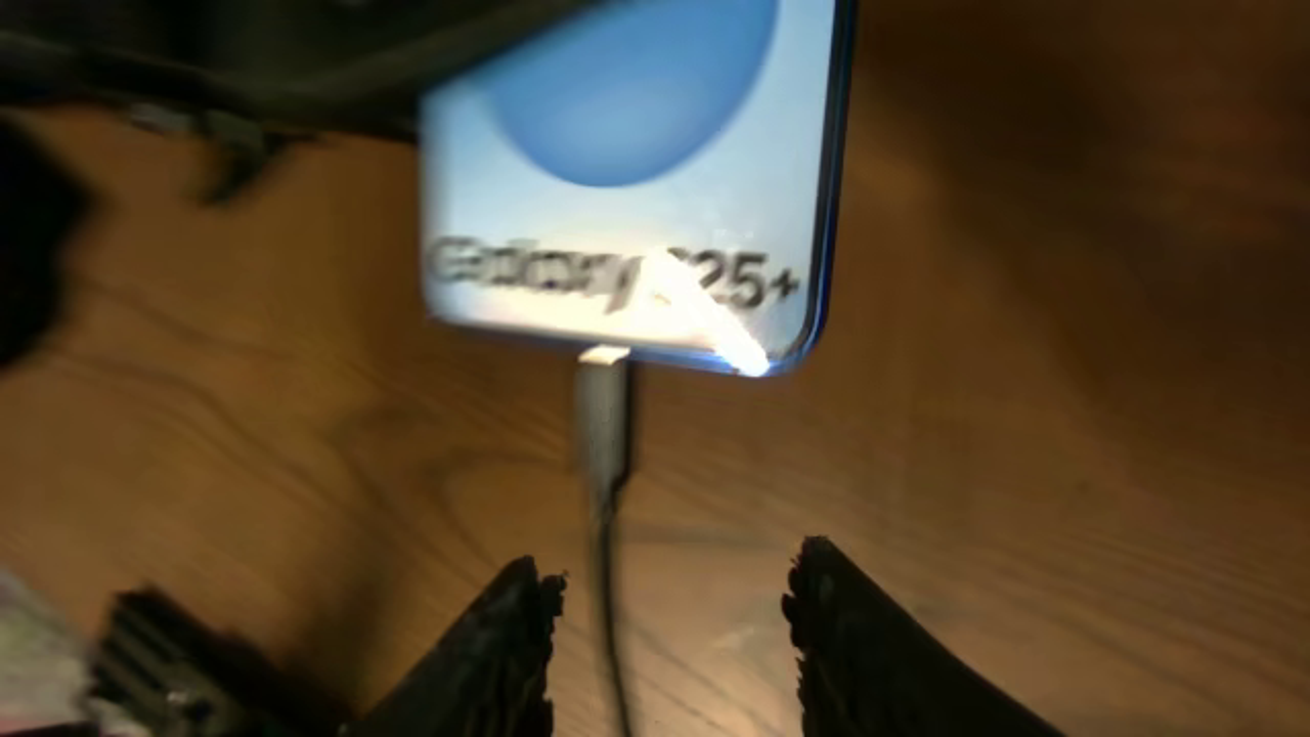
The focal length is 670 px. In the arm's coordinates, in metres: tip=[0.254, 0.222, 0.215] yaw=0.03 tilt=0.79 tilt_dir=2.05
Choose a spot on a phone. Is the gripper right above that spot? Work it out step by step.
Phone: pixel (635, 146)
Going straight down, the gripper lands at: (857, 567)
Offset right in the image ≈ 0.004 m
Offset up in the image ≈ 0.066 m
Image right, in the arm's axes = (cos(yaw), sin(yaw)) = (cos(0.03), sin(0.03)) = (1.000, 0.030)
Image up, in the arm's axes = (-sin(yaw), cos(yaw)) = (-0.030, 1.000)
Move = offset right × image right + offset up × image up = 0.004 × (1.000, 0.030) + 0.066 × (-0.030, 1.000) = (0.002, 0.066) m
Target = tip + move = (0.254, 0.222) + (0.002, 0.066) = (0.256, 0.288) m
Distance to move = √(0.002² + 0.066²) = 0.066 m
Lined up (within 0.02 m)? 0.066 ≥ 0.02, so no
